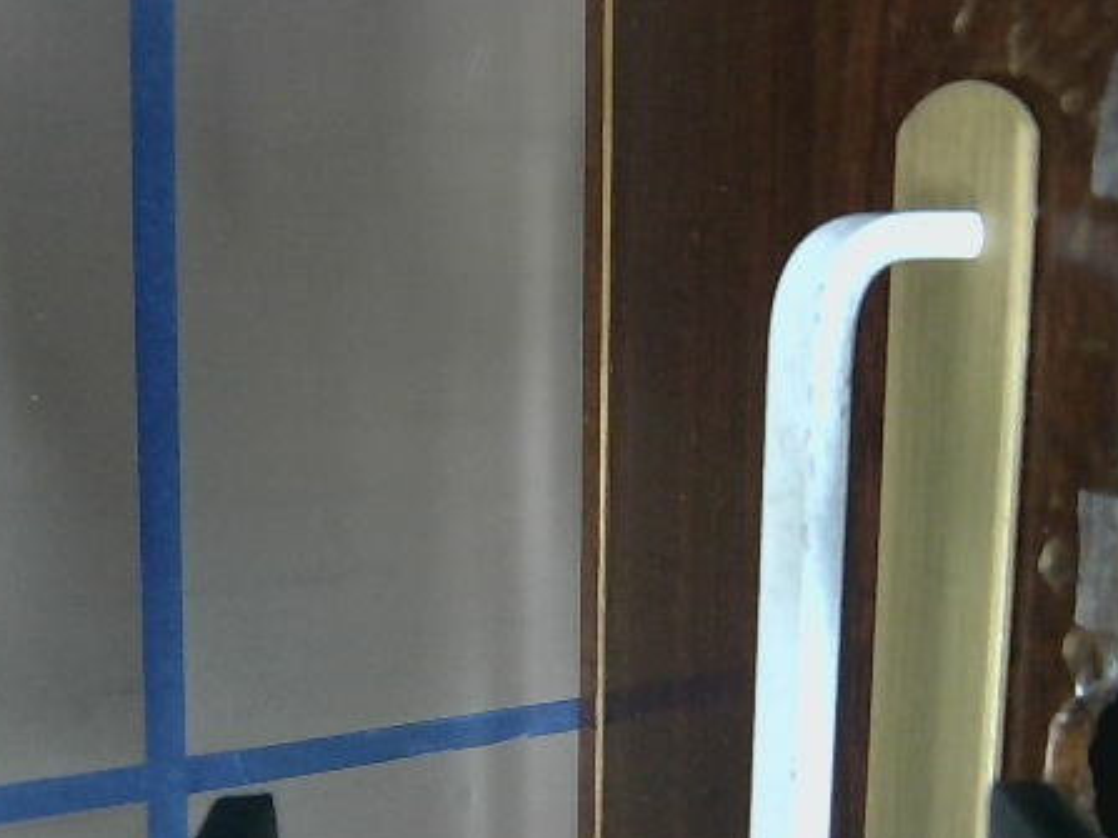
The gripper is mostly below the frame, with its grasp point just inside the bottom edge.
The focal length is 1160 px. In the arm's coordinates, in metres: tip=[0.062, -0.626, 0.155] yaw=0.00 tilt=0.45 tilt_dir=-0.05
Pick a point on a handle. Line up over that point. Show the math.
Handle: pixel (831, 268)
Spot straight below the gripper: (317, 544)
Gap right in the picture ≈ 0.042 m
Gap up in the picture ≈ 0.073 m
Picture right, in the arm's axes = (cos(yaw), sin(yaw)) = (cos(0.00), sin(0.00)) = (1.000, 0.000)
Picture up, in the arm's axes = (-sin(yaw), cos(yaw)) = (0.000, 1.000)
Move = gap right * picture right + gap up * picture up = 0.042 * (1.000, 0.000) + 0.073 * (0.000, 1.000) = (0.042, 0.073) m
Goal = tip + move = (0.062, -0.626) + (0.042, 0.073) = (0.104, -0.553) m
Distance to move = sqrt(0.042^2 + 0.073^2) = 0.084 m
Lined up already (within 0.02 m)? 0.084 >= 0.02, so no
